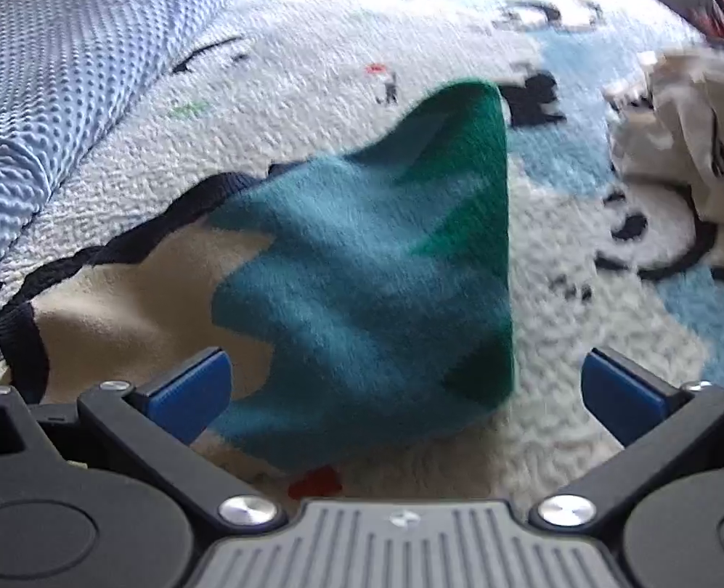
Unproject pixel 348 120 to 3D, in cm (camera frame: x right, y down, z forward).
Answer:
(-1.8, -20.0, 61.2)

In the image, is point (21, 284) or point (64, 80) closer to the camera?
point (21, 284)

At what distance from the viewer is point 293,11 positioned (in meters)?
0.971

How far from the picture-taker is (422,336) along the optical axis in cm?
28.2

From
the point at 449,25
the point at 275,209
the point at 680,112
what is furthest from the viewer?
the point at 449,25

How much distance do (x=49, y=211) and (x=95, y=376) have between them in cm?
31.4

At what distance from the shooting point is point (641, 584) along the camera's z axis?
1.78 inches

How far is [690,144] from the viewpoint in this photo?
1.376 feet

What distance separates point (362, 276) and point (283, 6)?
36.23 inches

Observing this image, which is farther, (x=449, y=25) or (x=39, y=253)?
(x=449, y=25)

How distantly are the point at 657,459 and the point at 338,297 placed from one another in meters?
0.250

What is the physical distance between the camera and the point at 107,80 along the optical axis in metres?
0.675

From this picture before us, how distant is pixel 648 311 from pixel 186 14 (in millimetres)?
898

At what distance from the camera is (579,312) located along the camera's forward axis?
0.371 meters

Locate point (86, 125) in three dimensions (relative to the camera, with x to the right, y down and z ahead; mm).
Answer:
(-369, -210, 631)

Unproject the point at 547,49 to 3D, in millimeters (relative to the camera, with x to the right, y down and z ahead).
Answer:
(271, -358, 713)

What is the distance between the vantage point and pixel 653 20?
79.6 cm

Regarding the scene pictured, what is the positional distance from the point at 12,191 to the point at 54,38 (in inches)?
16.54

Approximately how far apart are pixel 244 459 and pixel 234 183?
214 mm

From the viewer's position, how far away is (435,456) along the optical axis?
0.313 meters

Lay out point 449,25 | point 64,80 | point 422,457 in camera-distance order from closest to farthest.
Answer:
point 422,457
point 64,80
point 449,25

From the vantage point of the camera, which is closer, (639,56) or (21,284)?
(21,284)

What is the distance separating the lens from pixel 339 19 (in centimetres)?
90.4
